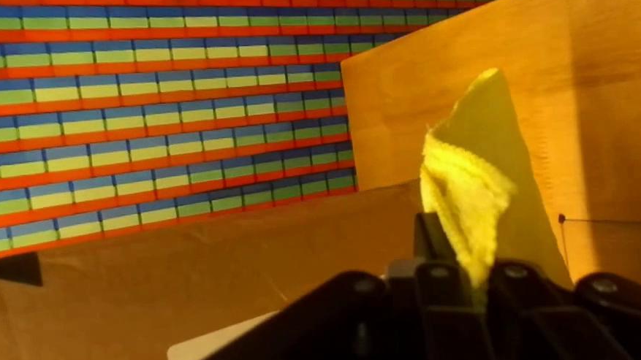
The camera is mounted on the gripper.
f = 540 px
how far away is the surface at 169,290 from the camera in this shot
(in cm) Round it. Seen from the camera, the surface at 169,290 lies at a depth of 24 centimetres.
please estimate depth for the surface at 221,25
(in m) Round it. Along the camera's viewing axis, the surface at 221,25 is 0.72 metres out.
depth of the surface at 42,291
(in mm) The surface at 42,291 has a depth from the camera of 216 millimetres.
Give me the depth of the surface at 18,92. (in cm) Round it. The z-distance from the camera to the surface at 18,92 is 62 centimetres.
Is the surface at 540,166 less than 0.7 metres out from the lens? Yep.
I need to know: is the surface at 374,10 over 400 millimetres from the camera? Yep.
